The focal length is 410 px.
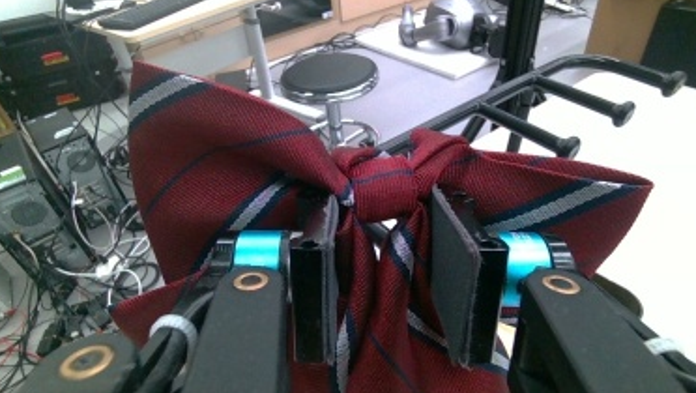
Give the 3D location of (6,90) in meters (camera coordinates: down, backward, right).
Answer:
(-0.546, -2.059, -1.762)

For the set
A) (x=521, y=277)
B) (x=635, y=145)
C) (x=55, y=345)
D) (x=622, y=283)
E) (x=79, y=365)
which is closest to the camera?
(x=79, y=365)

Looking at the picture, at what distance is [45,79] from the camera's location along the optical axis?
2121mm

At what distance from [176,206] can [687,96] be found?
70.1 centimetres

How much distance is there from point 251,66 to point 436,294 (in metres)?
2.52

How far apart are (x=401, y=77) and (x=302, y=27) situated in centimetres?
84.2

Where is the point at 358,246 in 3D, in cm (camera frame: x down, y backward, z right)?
(1.1, -8.8, 0.2)

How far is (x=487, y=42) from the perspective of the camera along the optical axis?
2.22m

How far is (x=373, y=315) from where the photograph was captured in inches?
3.36

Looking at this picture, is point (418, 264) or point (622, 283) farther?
point (622, 283)

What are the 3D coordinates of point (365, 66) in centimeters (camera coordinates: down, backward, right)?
(-41.9, -130.9, 5.7)

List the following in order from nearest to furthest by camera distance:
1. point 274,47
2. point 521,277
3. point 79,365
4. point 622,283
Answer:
1. point 79,365
2. point 521,277
3. point 622,283
4. point 274,47

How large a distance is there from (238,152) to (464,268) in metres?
0.05

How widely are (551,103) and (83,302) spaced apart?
1.30 metres

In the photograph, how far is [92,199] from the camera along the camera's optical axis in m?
1.41

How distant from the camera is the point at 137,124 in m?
0.08

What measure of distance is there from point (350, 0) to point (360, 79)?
5.610 feet

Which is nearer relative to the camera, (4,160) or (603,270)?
(603,270)

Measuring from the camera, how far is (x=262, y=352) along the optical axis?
5.1cm

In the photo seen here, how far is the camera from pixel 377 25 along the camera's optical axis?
288.3 centimetres

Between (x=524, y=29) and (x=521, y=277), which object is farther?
(x=524, y=29)

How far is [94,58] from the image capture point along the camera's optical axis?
85.38 inches

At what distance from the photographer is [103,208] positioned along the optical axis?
144.4 centimetres
